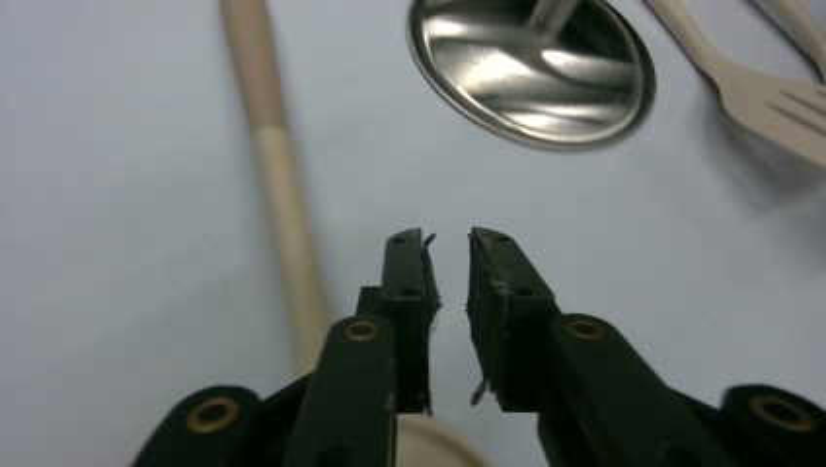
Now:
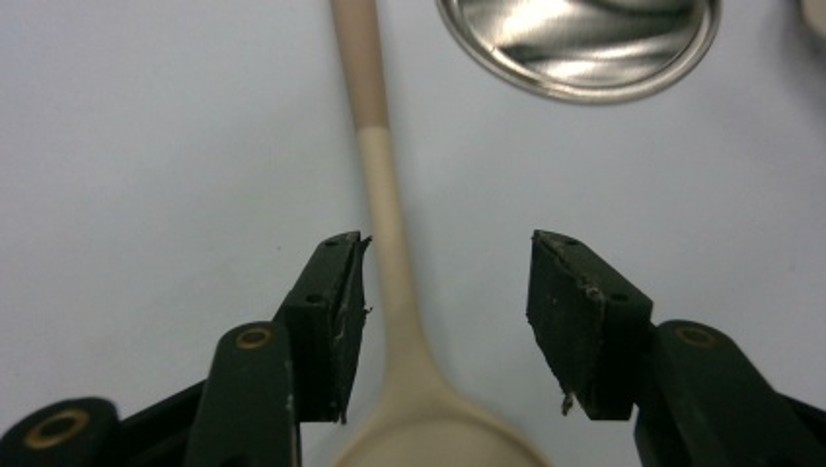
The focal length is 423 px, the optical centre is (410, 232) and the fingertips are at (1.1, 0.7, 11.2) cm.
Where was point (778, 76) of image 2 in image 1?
[701, 154]
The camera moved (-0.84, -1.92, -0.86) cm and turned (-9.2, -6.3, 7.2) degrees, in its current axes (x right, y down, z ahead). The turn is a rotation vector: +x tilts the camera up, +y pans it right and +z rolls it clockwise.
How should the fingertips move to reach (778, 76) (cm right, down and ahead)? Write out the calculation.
In image 1: (701, 154)
Lens distortion: small
With the camera's turn undone = (701, 154) rotated by (9.2, 6.3, -7.2) degrees = (775, 25)
Parallax in y = 25 - 76 = -51 px
Pixels from centre = 25 - 232 = -207 px
Depth = (focal length * move down - pixels from centre * move ahead) / parallax = (423 * (-1.92) - (-207) * (-0.86)) / (-51) = (-812.16 - 178.02) / (-51) = -990.18 / (-51) = 19.4 cm
Right of the camera = (x - centre x) * depth / focal length = (778 - 410) * 19.4 / 423 = 16.9 cm
Down from the camera = (y - centre y) * depth / focal length = (76 - 232) * 19.4 / 423 = -7.2 cm
Offset = (right, down, depth) - fingertips = (16.9, -7.2, 19.4) - (1.1, 0.7, 11.2) = (15.8, -7.9, 8.2) cm
Between the fingers? no
